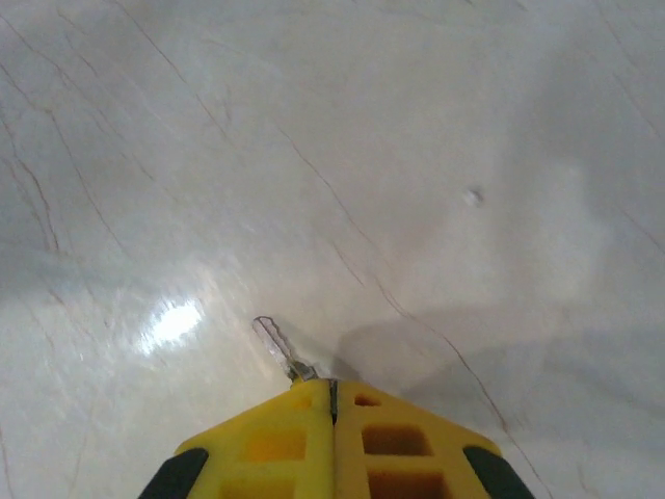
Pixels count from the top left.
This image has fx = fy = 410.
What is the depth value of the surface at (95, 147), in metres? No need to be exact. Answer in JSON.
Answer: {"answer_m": 0.11}
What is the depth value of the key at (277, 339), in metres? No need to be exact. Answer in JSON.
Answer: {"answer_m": 0.10}
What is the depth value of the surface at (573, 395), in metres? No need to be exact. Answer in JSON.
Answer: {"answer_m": 0.10}
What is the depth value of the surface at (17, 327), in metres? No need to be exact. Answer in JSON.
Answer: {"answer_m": 0.11}
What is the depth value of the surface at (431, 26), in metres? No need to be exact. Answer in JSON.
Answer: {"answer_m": 0.10}
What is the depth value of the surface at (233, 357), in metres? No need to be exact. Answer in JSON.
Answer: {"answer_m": 0.11}
